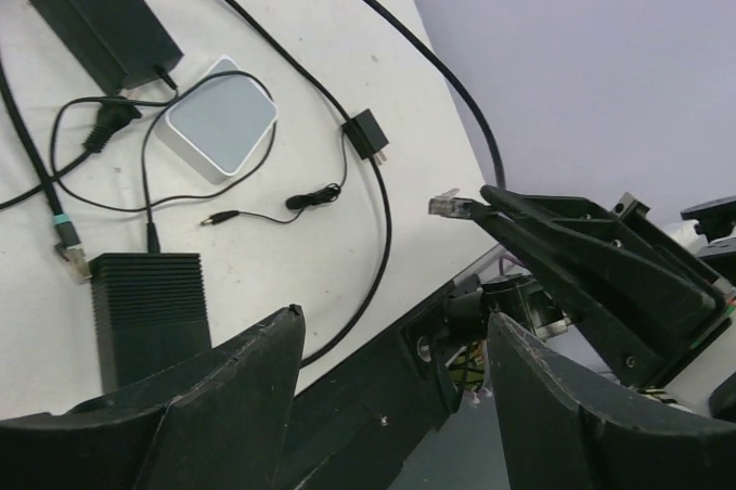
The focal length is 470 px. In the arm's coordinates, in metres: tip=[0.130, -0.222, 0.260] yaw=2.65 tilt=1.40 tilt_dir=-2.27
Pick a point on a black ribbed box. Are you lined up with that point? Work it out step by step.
Black ribbed box: at (149, 286)
Going straight down, the gripper lands at: (96, 390)
Error right in the picture: about 0.006 m
Error up in the picture: about 0.067 m
Picture right, in the arm's axes = (cos(yaw), sin(yaw)) = (cos(2.65), sin(2.65)) = (-0.882, 0.472)
Picture up, in the arm's axes = (-sin(yaw), cos(yaw)) = (-0.472, -0.882)
Move = error right * picture right + error up * picture up = 0.006 * (-0.882, 0.472) + 0.067 * (-0.472, -0.882) = (-0.037, -0.056) m
Goal = tip + move = (0.130, -0.222) + (-0.037, -0.056) = (0.093, -0.278) m
Length of the move = sqrt((-0.037)^2 + (-0.056)^2) = 0.067 m
Lined up (within 0.02 m)? 0.067 >= 0.02, so no
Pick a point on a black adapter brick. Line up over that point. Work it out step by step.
Black adapter brick: at (116, 38)
Going straight down, the gripper lands at: (96, 390)
Error right in the picture: about -0.061 m (as if seen from straight overhead; perspective puts the point's pixel right of the landing spot)
Error up in the picture: about 0.230 m
Picture right, in the arm's axes = (cos(yaw), sin(yaw)) = (cos(2.65), sin(2.65)) = (-0.882, 0.472)
Picture up, in the arm's axes = (-sin(yaw), cos(yaw)) = (-0.472, -0.882)
Move = error right * picture right + error up * picture up = -0.061 * (-0.882, 0.472) + 0.230 * (-0.472, -0.882) = (-0.055, -0.232) m
Goal = tip + move = (0.130, -0.222) + (-0.055, -0.232) = (0.075, -0.454) m
Length of the move = sqrt((-0.055)^2 + (-0.232)^2) = 0.238 m
Lined up to begin with (within 0.02 m)? 0.238 >= 0.02, so no
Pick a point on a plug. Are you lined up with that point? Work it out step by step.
Plug: at (362, 129)
Going straight down, the gripper lands at: (96, 390)
Error right in the picture: about 0.184 m
Error up in the picture: about 0.311 m
Picture right, in the arm's axes = (cos(yaw), sin(yaw)) = (cos(2.65), sin(2.65)) = (-0.882, 0.472)
Picture up, in the arm's axes = (-sin(yaw), cos(yaw)) = (-0.472, -0.882)
Move = error right * picture right + error up * picture up = 0.184 * (-0.882, 0.472) + 0.311 * (-0.472, -0.882) = (-0.309, -0.187) m
Goal = tip + move = (0.130, -0.222) + (-0.309, -0.187) = (-0.179, -0.409) m
Length of the move = sqrt((-0.309)^2 + (-0.187)^2) = 0.361 m
Lined up (within 0.02 m)? 0.361 >= 0.02, so no
